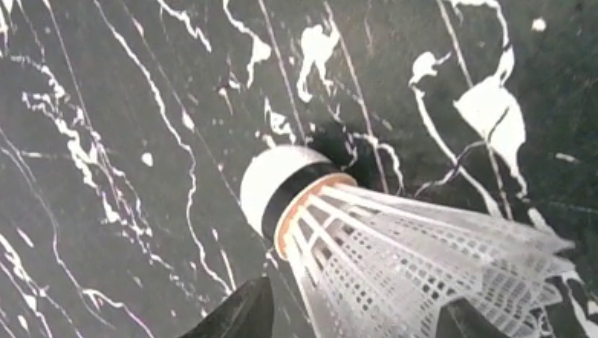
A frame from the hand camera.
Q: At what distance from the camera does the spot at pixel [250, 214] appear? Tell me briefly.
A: Around 17.6 cm.
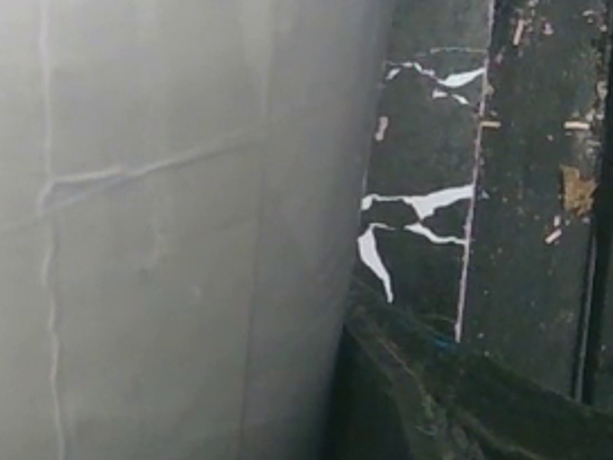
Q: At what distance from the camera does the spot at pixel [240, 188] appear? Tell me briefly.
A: Around 7.5 cm.
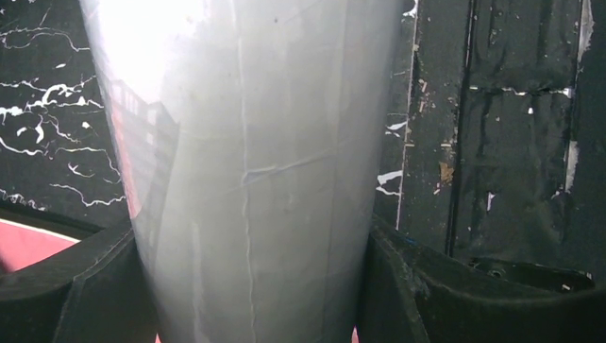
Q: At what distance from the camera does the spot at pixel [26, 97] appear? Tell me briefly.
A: Around 33.9 cm.
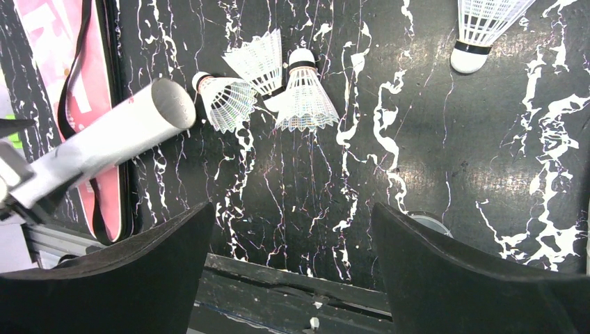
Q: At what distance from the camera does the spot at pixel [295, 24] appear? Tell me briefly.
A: Around 31.3 cm.
